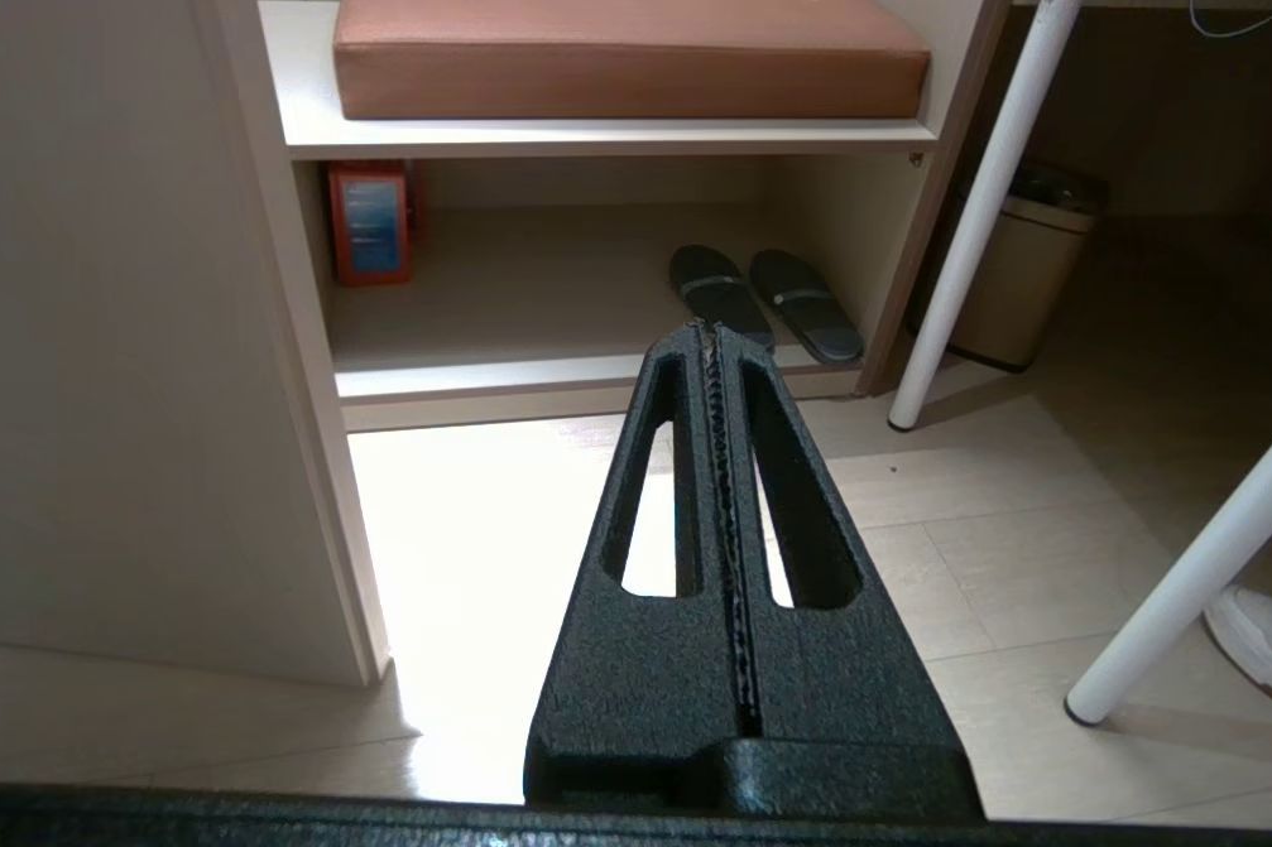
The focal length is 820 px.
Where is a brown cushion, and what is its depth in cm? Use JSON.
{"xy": [497, 28], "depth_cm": 90.0}
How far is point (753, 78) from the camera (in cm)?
96.6
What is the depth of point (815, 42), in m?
0.968
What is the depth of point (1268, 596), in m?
1.037
